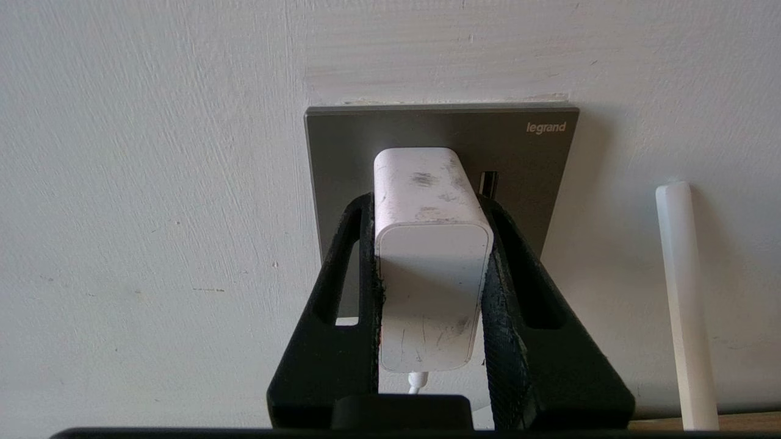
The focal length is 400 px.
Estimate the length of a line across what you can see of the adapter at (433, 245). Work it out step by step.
Real size: about 7.0 cm
Opposite edges: (432, 147), (436, 371)
Apparent size = sqrt((436 - 432)^2 + (371 - 147)^2) = 224 px
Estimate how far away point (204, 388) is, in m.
0.205
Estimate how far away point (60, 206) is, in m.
0.144
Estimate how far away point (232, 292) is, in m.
0.169
